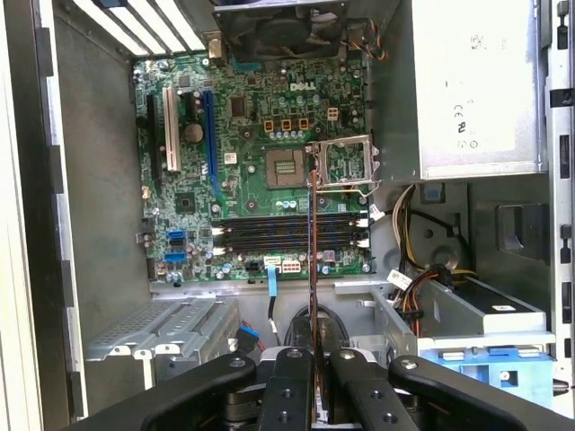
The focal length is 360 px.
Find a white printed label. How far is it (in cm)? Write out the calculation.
Pixel: (396, 277)
Edge pixels: (390, 273), (408, 285)
Size in the image = sqrt((408 - 390)^2 + (285 - 273)^2) = 22 px
Actual size ≈ 2.0 cm
Depth = focal length * actual size / size in the image = 360 * 2.0 / 22 = 32.7 cm
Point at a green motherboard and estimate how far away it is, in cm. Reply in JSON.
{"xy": [225, 180], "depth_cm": 37.9}
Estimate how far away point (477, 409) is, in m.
0.086
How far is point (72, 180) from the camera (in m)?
0.278
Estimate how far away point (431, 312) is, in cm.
33.1
